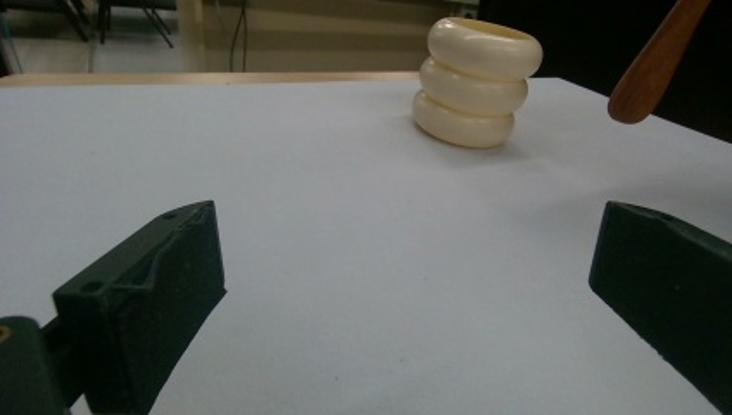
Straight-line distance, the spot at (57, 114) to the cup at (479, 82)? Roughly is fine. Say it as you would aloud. thirty-four centimetres
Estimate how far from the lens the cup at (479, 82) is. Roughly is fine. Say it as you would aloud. thirty-two centimetres
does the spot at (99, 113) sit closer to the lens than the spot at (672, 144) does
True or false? true
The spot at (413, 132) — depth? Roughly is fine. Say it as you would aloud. thirty-seven centimetres
